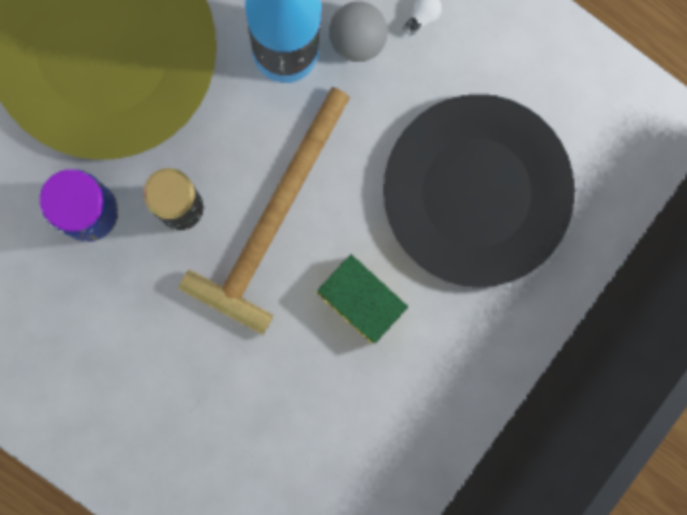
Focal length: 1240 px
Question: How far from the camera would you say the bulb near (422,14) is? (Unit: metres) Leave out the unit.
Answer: 1.44

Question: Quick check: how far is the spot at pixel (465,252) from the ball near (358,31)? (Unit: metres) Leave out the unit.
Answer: 0.28

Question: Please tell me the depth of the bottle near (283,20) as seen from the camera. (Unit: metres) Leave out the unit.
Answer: 1.24

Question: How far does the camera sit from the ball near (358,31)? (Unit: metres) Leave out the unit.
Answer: 1.40

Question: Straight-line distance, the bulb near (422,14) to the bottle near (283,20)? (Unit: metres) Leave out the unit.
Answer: 0.25

